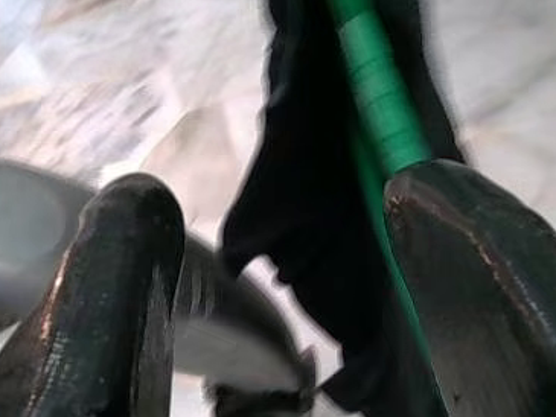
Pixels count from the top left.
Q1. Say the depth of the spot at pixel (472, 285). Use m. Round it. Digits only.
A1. 0.07

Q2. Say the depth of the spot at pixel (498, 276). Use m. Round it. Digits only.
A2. 0.07

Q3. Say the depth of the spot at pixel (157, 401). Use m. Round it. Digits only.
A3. 0.07

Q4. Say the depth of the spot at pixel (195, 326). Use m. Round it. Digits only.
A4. 0.37

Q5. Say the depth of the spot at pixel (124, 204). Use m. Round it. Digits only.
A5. 0.08

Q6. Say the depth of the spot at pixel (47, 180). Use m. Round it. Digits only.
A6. 0.33

